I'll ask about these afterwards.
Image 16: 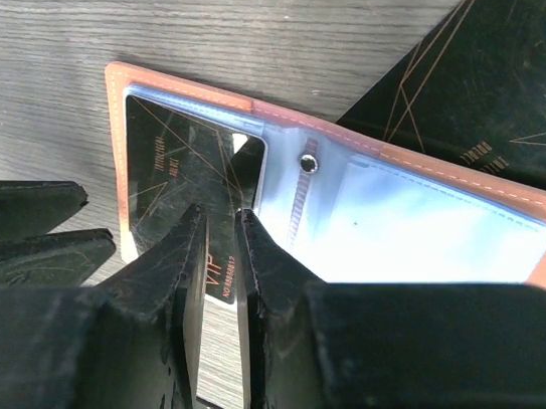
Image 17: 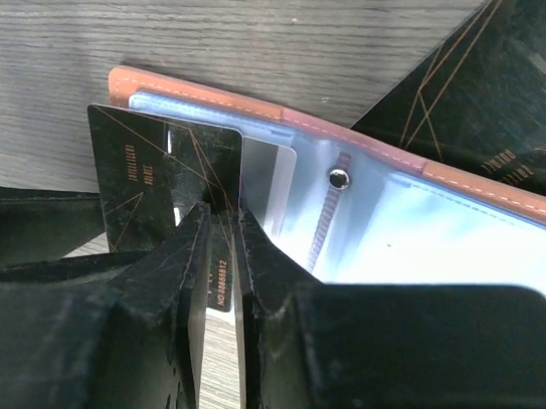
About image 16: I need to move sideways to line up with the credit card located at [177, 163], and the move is 1.6cm to the left.
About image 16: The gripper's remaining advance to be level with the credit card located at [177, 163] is 2.4cm.
